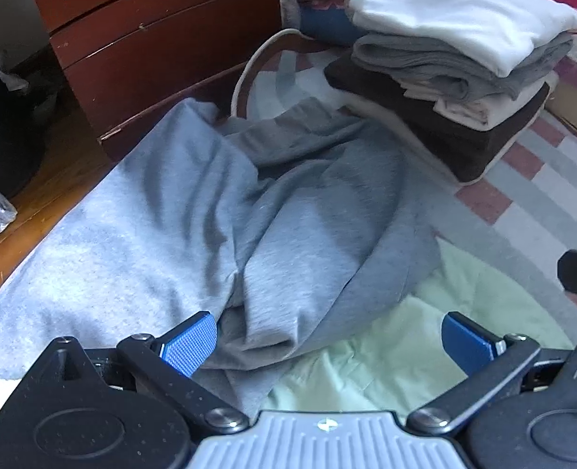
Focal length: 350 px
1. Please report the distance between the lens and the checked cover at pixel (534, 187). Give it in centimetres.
41.0 centimetres
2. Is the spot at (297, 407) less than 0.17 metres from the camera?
no
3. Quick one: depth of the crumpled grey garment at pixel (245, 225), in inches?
15.5 inches
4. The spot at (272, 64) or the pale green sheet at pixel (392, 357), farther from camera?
the spot at (272, 64)
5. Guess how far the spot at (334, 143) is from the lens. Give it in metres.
0.446 metres
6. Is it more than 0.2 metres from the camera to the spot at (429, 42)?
yes
